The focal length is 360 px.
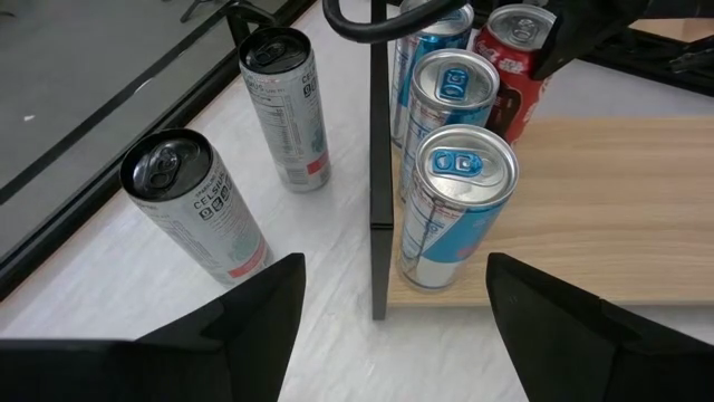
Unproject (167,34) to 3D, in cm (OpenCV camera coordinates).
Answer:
(-102.6, -90.8, 190.8)

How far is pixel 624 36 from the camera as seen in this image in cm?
47.8

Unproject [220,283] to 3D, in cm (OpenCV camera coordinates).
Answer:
(-12.2, 6.9, 31.4)

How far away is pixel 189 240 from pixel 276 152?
12.3cm

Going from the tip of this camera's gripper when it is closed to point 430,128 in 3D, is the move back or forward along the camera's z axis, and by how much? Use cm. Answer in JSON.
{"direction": "forward", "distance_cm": 10.9}

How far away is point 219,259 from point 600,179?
341 mm

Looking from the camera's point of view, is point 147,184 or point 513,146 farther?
point 513,146

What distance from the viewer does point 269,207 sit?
1.236 feet

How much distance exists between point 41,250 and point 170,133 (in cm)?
24.3

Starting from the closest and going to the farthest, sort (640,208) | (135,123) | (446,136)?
(446,136)
(640,208)
(135,123)

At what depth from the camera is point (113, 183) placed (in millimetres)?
387

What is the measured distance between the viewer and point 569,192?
0.33 meters

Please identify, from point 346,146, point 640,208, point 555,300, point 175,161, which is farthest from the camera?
point 346,146

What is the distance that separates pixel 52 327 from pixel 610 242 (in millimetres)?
490

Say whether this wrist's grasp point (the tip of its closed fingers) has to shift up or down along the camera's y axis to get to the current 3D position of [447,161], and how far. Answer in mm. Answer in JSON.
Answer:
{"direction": "up", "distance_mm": 41}

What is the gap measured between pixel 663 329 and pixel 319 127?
0.940 feet

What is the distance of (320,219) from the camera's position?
36.9 centimetres

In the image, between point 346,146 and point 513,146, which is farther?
point 346,146

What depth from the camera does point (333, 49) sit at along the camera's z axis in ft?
1.66

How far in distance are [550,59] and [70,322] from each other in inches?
17.40

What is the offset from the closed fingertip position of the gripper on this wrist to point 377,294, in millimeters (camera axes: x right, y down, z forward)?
(2, 44, 143)

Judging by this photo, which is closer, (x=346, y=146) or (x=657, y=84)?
(x=346, y=146)

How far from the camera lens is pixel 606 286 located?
28.0 cm

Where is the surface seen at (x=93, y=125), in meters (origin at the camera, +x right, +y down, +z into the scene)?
(-1.188, -0.350, 1.588)

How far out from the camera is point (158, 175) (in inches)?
8.26

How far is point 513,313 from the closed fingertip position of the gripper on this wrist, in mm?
36

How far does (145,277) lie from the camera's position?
1.118 ft
